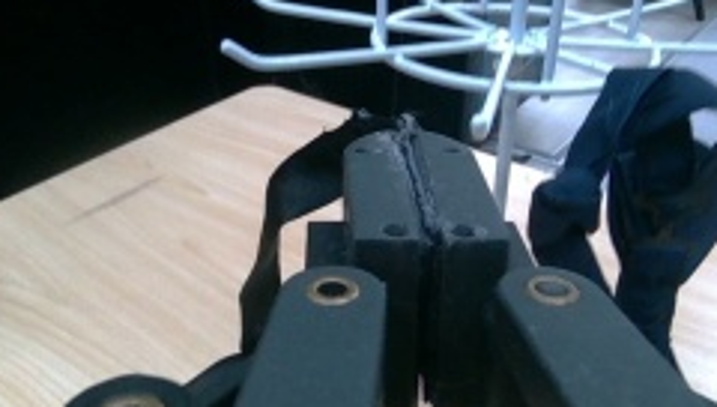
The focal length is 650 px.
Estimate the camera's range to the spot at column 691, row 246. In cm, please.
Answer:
21.2 cm
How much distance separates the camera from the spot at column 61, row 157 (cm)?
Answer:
123.4 cm
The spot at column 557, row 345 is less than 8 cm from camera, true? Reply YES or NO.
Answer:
YES
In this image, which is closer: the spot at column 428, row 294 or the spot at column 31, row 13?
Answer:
the spot at column 428, row 294
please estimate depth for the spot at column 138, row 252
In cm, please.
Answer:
46.2 cm
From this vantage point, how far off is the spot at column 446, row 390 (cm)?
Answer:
8.4 cm
